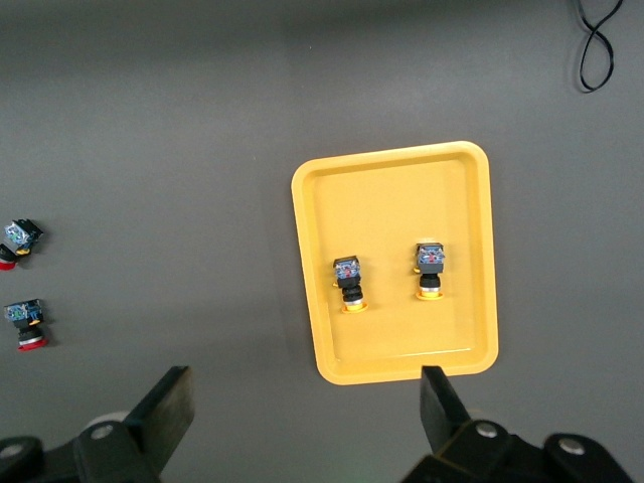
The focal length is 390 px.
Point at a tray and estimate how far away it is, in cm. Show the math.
Pixel: (369, 205)
Endpoints: (386, 151), (415, 378)
Size in pixels = √((415 - 386)² + (378 - 151)²) = 229 px
Real size ≈ 33.1 cm
Distance from the camera = focal length · real size / size in pixels = 390 · 33.1 / 229 = 56.4 cm
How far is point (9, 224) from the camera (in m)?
0.60
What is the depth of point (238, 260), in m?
0.59
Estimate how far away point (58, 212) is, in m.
0.59
